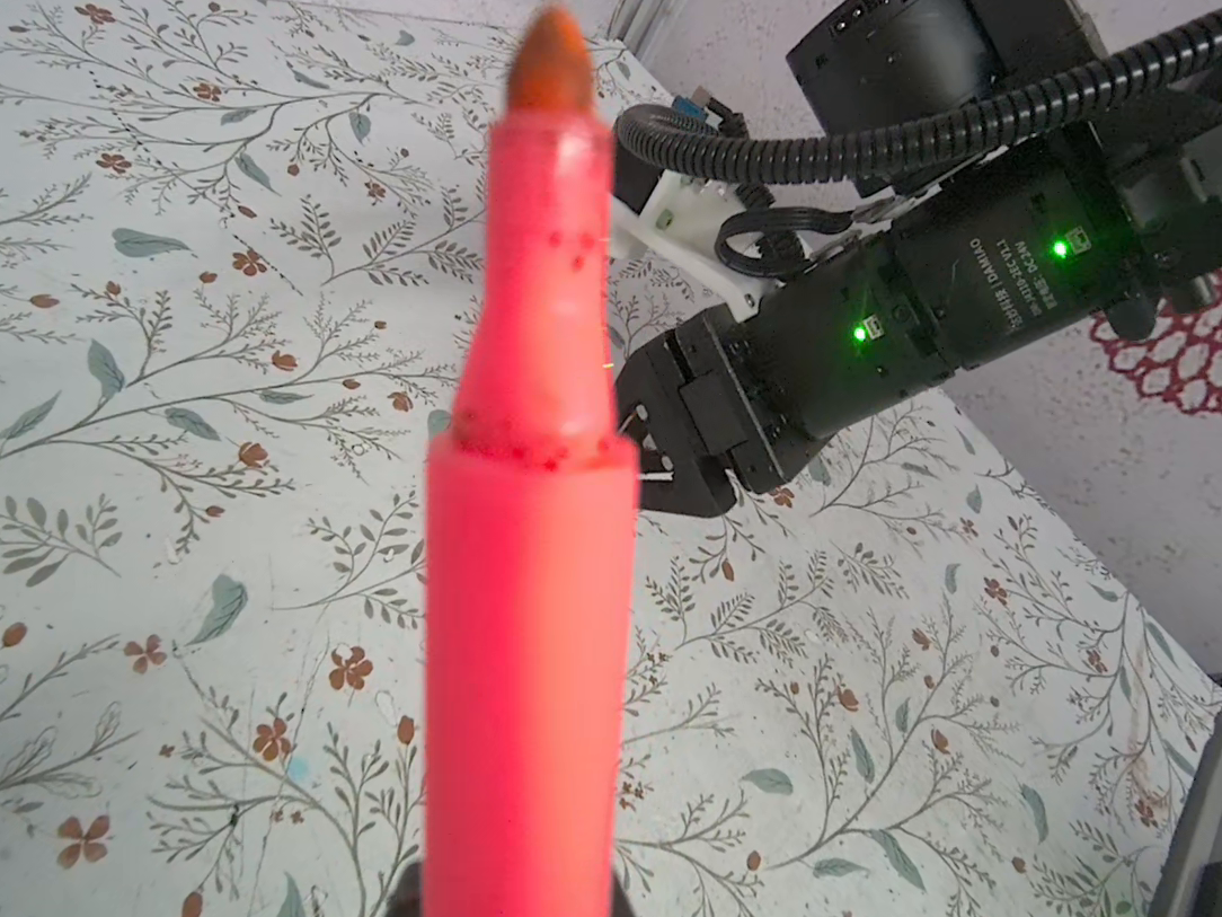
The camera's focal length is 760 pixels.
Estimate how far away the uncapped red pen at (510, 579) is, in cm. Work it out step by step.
True span ≈ 1.5 cm
Edges: (427, 579), (633, 581)
Span in pixels = √((633 − 427)² + (581 − 579)²) = 206 px
Depth = focal length × true span ÷ span in pixels = 760 × 1.5 ÷ 206 = 5.5 cm
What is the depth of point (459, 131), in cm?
52.8
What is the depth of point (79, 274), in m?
0.328
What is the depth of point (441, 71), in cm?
56.5
